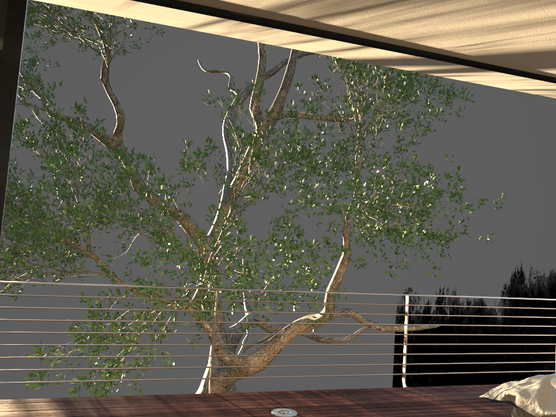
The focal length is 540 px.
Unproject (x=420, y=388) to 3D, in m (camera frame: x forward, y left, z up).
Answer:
(4.49, -1.19, -1.50)

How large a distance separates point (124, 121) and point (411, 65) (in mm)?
7603

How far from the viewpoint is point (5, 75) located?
9.20 feet

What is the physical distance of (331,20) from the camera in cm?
308

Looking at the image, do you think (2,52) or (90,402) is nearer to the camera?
(2,52)

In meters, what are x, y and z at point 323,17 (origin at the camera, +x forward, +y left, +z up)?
(3.02, -0.26, 1.09)

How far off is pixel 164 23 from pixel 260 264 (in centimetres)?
380

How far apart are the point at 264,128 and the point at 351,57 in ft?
25.7

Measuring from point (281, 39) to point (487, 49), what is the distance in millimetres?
1392

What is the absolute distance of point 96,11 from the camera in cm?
367

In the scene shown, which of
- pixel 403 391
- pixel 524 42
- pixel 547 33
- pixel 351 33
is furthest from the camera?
pixel 403 391

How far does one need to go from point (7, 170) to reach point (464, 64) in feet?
9.69

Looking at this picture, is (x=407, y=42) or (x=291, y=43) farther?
(x=291, y=43)

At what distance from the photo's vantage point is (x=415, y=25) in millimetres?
2941

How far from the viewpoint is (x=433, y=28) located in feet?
9.69

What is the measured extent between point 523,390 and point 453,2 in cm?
188

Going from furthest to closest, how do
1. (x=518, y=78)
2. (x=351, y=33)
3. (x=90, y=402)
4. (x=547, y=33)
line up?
(x=518, y=78)
(x=90, y=402)
(x=351, y=33)
(x=547, y=33)

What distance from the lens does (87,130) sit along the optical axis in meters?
8.40

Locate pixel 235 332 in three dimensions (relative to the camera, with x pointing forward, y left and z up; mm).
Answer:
(12495, 980, -2846)

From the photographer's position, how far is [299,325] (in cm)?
1095

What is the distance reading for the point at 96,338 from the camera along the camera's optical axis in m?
7.20

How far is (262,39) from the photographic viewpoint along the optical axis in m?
3.88

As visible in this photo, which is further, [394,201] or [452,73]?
[394,201]
